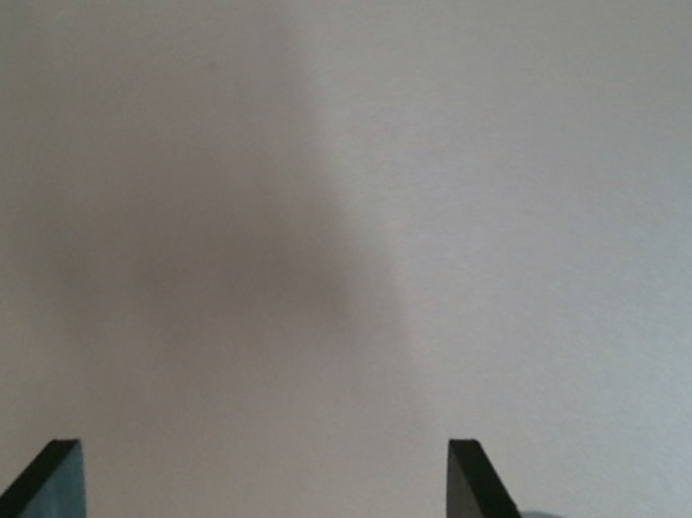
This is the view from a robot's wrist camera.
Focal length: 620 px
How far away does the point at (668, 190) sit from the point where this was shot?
About 0.248 m.
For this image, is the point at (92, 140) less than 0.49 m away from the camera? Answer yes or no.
Yes.
